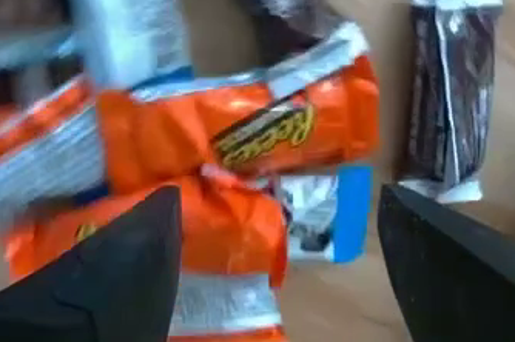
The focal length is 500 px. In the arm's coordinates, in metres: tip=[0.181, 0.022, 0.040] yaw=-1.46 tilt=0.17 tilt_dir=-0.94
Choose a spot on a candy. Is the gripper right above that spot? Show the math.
Candy: pixel (201, 151)
Where the gripper would land: (259, 150)
Gap right in the image: about -0.018 m
Gap up in the image: about 0.002 m
Image right, in the arm's axes = (cos(yaw), sin(yaw)) = (cos(-1.46), sin(-1.46)) = (0.111, -0.994)
Image up, in the arm's axes = (-sin(yaw), cos(yaw)) = (0.994, 0.111)
Move = gap right * image right + gap up * image up = -0.018 * (0.111, -0.994) + 0.002 * (0.994, 0.111) = (0.000, 0.018) m
Goal = tip + move = (0.181, 0.022) + (0.000, 0.018) = (0.181, 0.040) m
Length of the move = sqrt(0.000^2 + 0.018^2) = 0.018 m
Lined up (within 0.02 m)? 0.018 < 0.02, so yes
